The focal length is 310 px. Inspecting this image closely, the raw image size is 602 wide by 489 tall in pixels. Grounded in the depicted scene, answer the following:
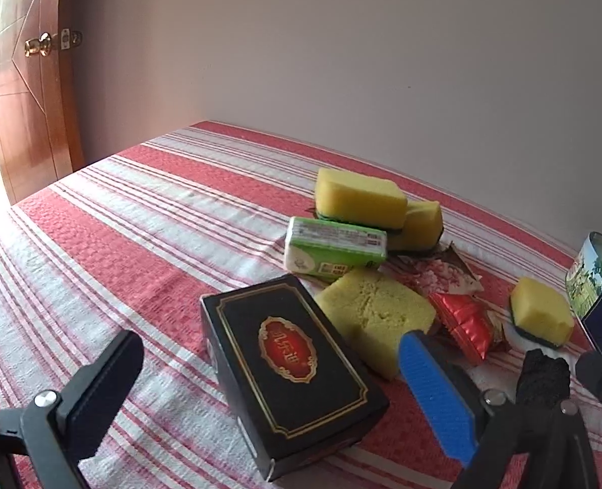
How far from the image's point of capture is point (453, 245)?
0.252 metres

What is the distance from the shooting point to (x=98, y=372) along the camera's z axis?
70mm

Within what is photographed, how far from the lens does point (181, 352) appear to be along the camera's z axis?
16.7 cm

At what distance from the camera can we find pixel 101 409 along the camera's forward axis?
0.214 feet

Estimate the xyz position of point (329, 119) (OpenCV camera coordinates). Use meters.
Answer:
(0.050, -0.207, 0.487)

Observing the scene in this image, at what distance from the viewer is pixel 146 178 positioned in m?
0.336

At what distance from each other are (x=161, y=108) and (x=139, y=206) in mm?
449

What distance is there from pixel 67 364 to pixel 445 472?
0.228 meters

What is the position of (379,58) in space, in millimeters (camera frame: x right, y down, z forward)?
(125, -281, 400)

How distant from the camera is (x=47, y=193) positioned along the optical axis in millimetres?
281

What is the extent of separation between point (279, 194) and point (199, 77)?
38.0cm

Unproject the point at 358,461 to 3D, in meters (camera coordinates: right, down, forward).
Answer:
(0.032, 0.111, 0.129)

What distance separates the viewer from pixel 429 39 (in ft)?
1.154

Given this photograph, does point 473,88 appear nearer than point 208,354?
No

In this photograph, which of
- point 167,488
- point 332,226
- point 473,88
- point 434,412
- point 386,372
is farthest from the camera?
point 473,88

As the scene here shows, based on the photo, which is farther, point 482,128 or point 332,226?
point 482,128

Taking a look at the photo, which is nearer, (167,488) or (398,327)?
(167,488)

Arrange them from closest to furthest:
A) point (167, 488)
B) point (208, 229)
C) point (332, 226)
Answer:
point (167, 488)
point (332, 226)
point (208, 229)

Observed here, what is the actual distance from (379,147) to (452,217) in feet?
0.577

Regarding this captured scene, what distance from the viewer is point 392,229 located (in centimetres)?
22.5

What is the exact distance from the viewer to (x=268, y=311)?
14.4 cm

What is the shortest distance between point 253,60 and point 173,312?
0.471m

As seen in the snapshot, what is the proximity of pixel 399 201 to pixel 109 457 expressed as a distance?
0.243 metres
